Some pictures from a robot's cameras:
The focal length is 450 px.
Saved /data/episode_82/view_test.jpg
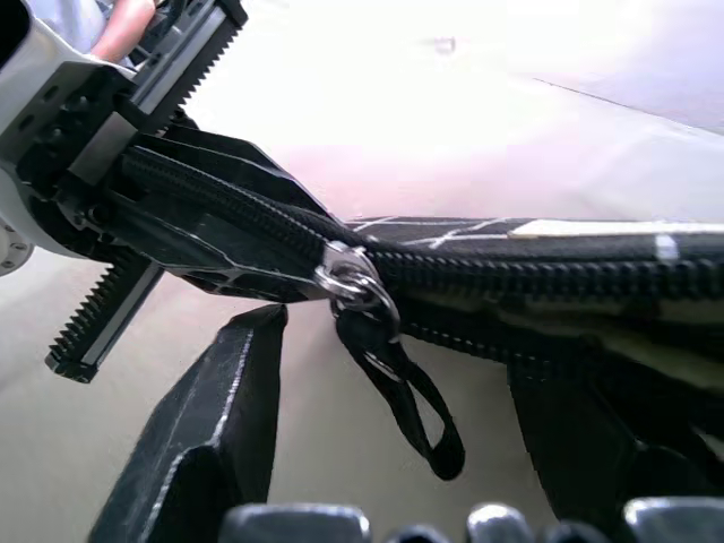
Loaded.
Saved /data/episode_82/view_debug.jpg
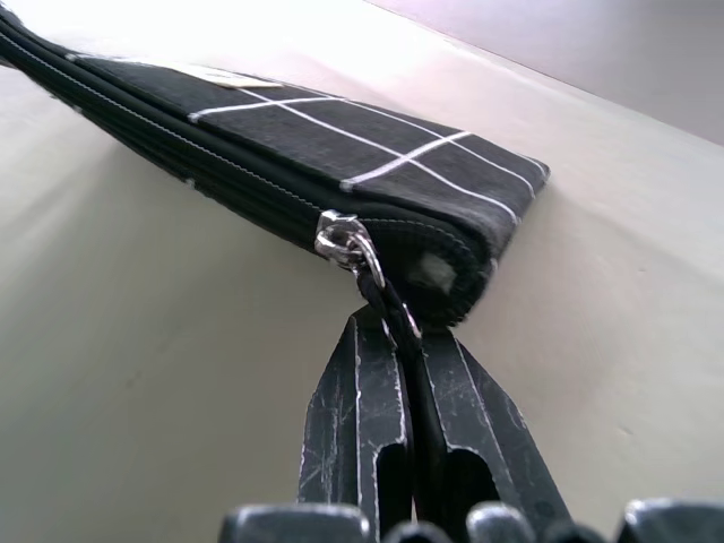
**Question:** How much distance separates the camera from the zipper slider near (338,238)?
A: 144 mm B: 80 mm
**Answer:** B

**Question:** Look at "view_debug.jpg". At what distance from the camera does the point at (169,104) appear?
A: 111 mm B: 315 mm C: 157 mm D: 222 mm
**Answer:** A

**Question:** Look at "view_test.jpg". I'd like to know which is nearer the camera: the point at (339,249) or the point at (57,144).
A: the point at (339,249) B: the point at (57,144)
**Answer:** A

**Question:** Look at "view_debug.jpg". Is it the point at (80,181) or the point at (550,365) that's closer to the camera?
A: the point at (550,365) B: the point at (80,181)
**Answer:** A

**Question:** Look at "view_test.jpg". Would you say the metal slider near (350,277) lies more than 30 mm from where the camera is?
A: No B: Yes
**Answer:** B

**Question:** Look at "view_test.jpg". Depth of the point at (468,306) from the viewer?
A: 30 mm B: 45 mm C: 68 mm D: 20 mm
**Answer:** C

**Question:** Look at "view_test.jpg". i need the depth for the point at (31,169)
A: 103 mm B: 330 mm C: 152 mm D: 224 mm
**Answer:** A

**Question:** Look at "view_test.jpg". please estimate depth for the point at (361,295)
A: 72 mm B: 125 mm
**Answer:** A

